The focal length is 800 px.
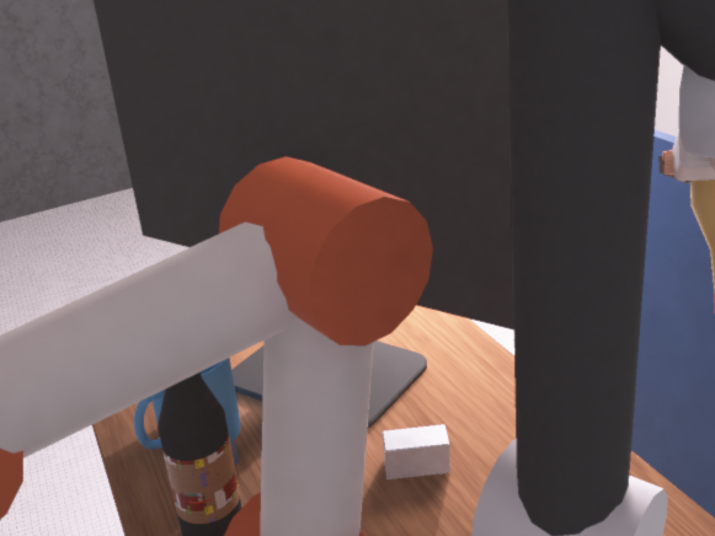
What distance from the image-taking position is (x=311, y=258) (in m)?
0.458

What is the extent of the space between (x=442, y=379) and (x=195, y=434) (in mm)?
378

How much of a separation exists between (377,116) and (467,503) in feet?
1.328

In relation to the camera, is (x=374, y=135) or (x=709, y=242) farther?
(x=374, y=135)

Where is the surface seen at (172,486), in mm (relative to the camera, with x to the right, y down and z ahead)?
(-169, 201, 757)

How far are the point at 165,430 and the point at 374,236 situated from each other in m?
0.346

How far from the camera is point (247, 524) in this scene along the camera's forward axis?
24.27 inches

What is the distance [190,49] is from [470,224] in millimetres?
385

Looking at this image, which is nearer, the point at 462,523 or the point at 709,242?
the point at 709,242

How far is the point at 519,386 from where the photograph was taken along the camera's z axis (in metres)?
0.460

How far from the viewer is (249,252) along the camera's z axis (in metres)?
0.488

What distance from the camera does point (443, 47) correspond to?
74.1 cm

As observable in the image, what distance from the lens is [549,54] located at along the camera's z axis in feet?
1.129

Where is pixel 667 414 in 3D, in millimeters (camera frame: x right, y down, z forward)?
(446, 212, 1129)

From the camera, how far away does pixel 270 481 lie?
0.565 metres

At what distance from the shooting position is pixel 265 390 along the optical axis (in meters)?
0.553
